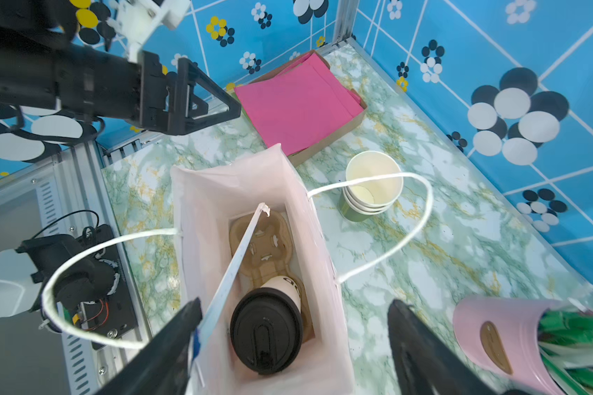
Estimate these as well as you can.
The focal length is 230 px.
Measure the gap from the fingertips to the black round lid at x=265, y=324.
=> 205 mm
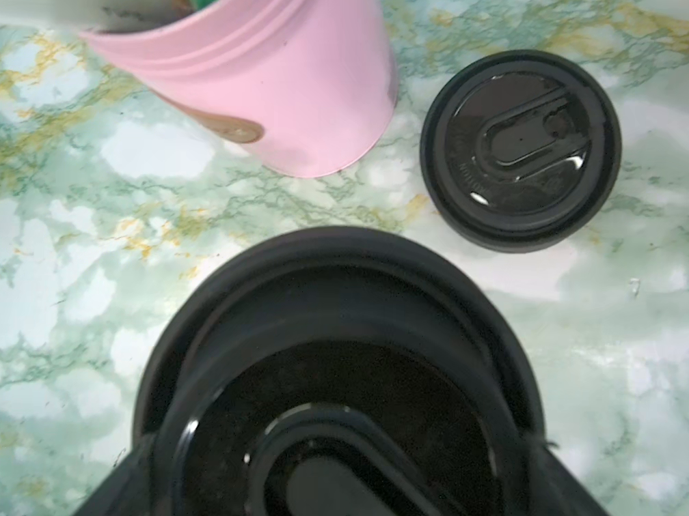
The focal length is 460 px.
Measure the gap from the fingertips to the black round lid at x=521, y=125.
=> 160 mm
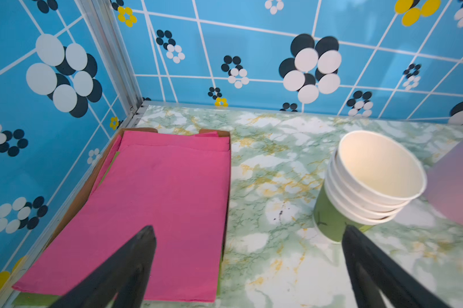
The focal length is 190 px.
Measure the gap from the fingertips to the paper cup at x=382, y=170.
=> 226 mm
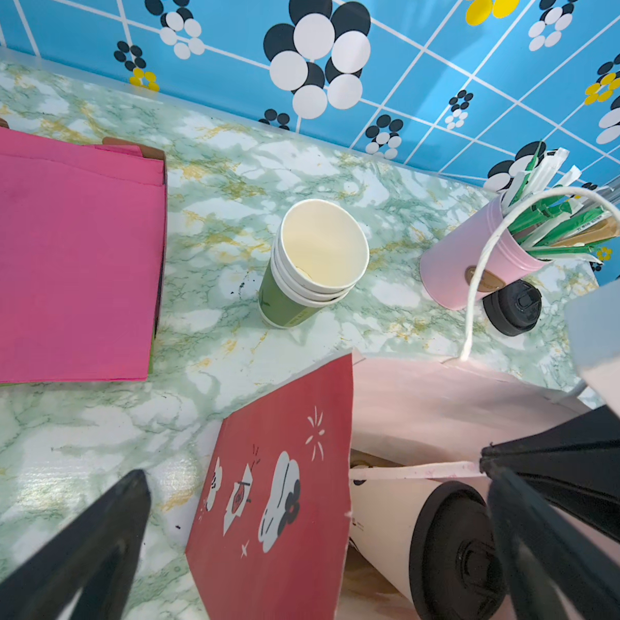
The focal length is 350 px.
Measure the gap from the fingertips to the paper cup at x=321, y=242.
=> 275 mm
